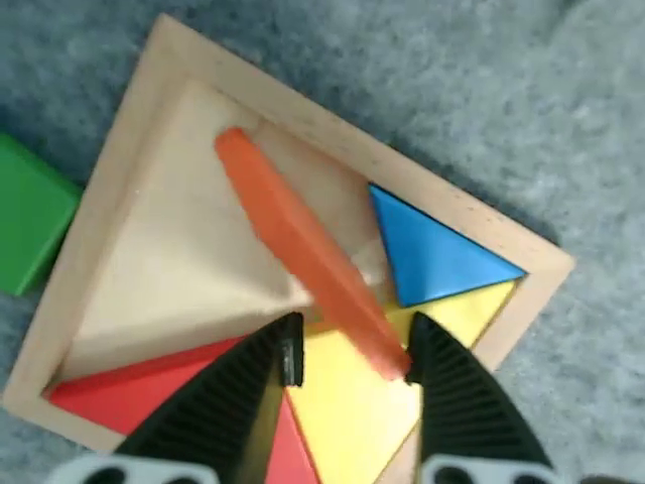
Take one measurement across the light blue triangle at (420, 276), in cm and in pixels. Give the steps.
True size ≈ 2.4 cm
Opposite edges: (404, 305), (448, 228)
Size in pixels = √((448 − 404)² + (305 − 228)²) = 89 px
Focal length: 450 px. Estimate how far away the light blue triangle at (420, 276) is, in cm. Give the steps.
Depth = focal length × true size ÷ size in pixels = 450 × 2.4 ÷ 89 = 12.1 cm
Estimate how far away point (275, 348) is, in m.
0.11
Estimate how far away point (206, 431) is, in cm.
8.3
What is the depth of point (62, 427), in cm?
13.7
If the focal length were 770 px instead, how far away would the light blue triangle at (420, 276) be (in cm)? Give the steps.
Depth = focal length × true size ÷ size in pixels = 770 × 2.4 ÷ 89 = 20.8 cm
